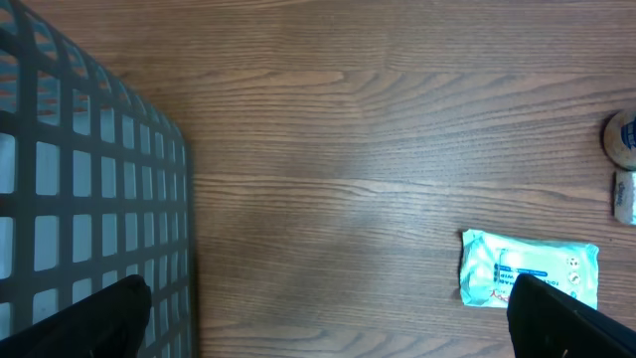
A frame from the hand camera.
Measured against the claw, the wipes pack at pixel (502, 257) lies right.
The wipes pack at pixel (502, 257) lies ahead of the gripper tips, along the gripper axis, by 17.6 centimeters.
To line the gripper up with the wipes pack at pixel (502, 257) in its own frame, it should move 17.8 centimeters to the right and 13.2 centimeters down.
